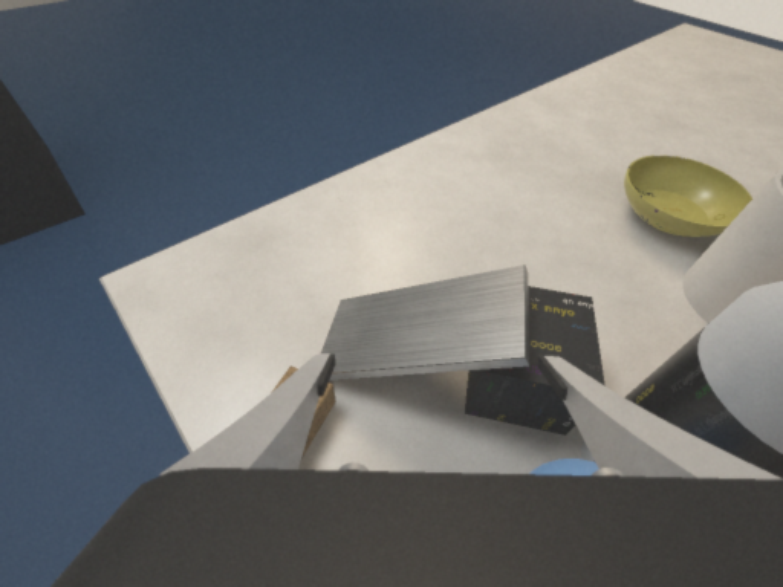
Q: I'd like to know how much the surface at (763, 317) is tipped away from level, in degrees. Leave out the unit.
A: 62
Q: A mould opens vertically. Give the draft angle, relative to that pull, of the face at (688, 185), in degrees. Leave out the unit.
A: 43
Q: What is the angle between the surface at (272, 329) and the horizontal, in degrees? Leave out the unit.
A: 0
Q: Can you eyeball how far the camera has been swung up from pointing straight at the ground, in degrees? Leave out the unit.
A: 39
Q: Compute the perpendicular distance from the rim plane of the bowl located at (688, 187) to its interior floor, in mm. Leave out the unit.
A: 27
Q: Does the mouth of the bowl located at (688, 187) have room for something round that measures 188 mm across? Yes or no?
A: No
